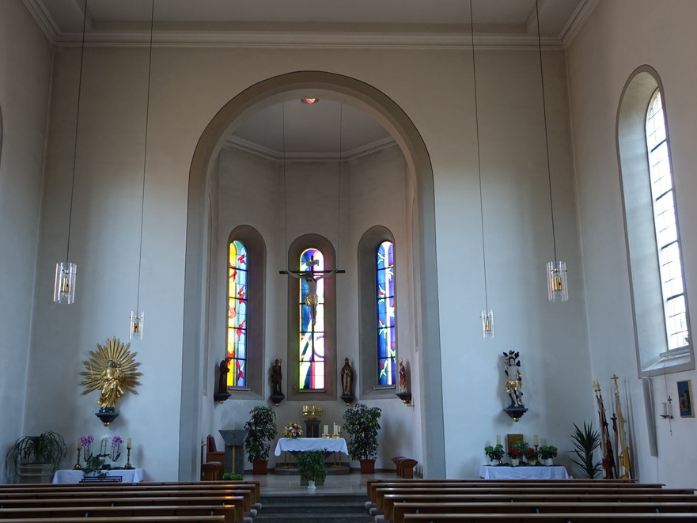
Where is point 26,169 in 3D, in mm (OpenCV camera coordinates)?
(-4790, -1365, 10656)

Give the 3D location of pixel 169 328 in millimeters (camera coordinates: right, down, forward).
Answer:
(-2718, 1022, 10918)

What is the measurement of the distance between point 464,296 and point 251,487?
5.10 meters

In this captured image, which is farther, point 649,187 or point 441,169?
point 441,169

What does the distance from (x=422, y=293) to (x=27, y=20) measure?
7286mm

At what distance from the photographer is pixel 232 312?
1670cm

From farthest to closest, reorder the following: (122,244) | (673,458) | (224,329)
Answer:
(224,329) → (122,244) → (673,458)

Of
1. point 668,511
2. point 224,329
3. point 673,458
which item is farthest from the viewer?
point 224,329

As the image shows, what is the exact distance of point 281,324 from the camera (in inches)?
677

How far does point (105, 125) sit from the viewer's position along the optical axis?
38.1 feet

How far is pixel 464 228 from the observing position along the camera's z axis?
11549 millimetres

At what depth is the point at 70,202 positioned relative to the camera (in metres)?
11.3

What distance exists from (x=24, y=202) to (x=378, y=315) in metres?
8.80

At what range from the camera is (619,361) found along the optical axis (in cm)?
1019

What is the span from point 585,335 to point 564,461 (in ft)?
6.34

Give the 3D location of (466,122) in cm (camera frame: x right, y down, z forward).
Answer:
(195, -230, 1202)

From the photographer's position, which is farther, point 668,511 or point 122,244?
point 122,244

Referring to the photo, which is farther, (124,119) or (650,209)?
(124,119)

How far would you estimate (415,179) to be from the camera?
11883mm

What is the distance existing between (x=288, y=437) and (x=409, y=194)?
215 inches

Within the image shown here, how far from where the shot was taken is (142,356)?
425 inches

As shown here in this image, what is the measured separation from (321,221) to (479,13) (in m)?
7.18

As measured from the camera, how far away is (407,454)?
1493cm
